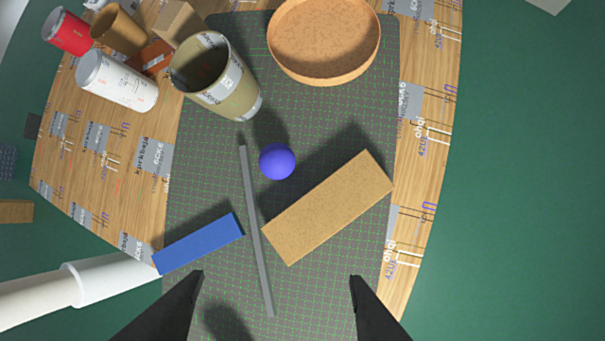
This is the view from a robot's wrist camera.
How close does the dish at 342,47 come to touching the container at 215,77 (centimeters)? 3.5
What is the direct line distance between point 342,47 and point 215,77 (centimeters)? 16.9
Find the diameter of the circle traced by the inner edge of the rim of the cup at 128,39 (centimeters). 6.6
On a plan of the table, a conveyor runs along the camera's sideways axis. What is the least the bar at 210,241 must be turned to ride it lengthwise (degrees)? 28
